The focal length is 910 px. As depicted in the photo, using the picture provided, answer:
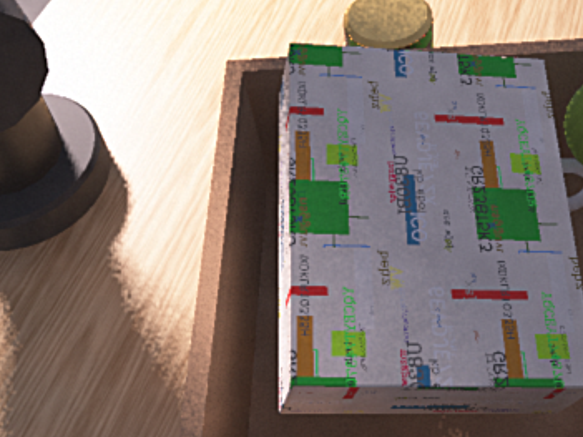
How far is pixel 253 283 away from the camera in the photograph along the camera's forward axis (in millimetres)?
644

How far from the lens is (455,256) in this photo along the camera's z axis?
49.2 cm

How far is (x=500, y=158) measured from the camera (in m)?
0.521

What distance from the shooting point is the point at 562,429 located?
1.887ft

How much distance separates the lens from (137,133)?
781 mm
